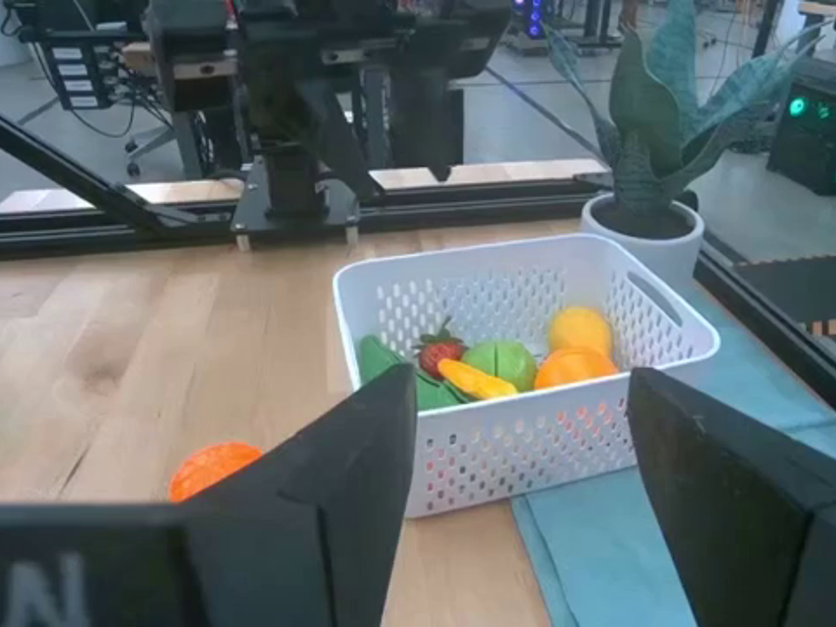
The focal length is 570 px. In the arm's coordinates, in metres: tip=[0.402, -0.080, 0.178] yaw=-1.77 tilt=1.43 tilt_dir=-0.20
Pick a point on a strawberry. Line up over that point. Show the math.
Strawberry: at (441, 347)
Spot straight below the gripper: below the image
Error right in the image ≈ -0.027 m
Error up in the image ≈ 0.231 m
Image right, in the arm's axes = (cos(yaw), sin(yaw)) = (cos(-1.77), sin(-1.77)) = (-0.198, -0.980)
Image up, in the arm's axes = (-sin(yaw), cos(yaw)) = (0.980, -0.198)
Move = error right × image right + error up × image up = -0.027 × (-0.198, -0.980) + 0.231 × (0.980, -0.198) = (0.232, -0.019) m
Goal = tip + move = (0.402, -0.080) + (0.232, -0.019) = (0.634, -0.099) m
Length of the move = √(0.232² + (-0.019)²) = 0.233 m
Already lined up (within 0.02 m)? 0.233 ≥ 0.02, so no
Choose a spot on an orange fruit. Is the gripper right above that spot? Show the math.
Orange fruit: at (223, 458)
Spot straight below the gripper: below the image
Error right in the image ≈ -0.136 m
Error up in the image ≈ 0.132 m
Image right, in the arm's axes = (cos(yaw), sin(yaw)) = (cos(-1.77), sin(-1.77)) = (-0.198, -0.980)
Image up, in the arm's axes = (-sin(yaw), cos(yaw)) = (0.980, -0.198)
Move = error right × image right + error up × image up = -0.136 × (-0.198, -0.980) + 0.132 × (0.980, -0.198) = (0.156, 0.107) m
Goal = tip + move = (0.402, -0.080) + (0.156, 0.107) = (0.558, 0.027) m
Length of the move = √(0.156² + 0.107²) = 0.189 m
Lined up (within 0.02 m)? 0.189 ≥ 0.02, so no
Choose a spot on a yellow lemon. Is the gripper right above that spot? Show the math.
Yellow lemon: at (580, 330)
Spot straight below the gripper: below the image
Error right in the image ≈ 0.067 m
Error up in the image ≈ 0.244 m
Image right, in the arm's axes = (cos(yaw), sin(yaw)) = (cos(-1.77), sin(-1.77)) = (-0.198, -0.980)
Image up, in the arm's axes = (-sin(yaw), cos(yaw)) = (0.980, -0.198)
Move = error right × image right + error up × image up = 0.067 × (-0.198, -0.980) + 0.244 × (0.980, -0.198) = (0.226, -0.114) m
Goal = tip + move = (0.402, -0.080) + (0.226, -0.114) = (0.628, -0.194) m
Length of the move = √(0.226² + (-0.114)²) = 0.253 m
Lined up (within 0.02 m)? 0.253 ≥ 0.02, so no
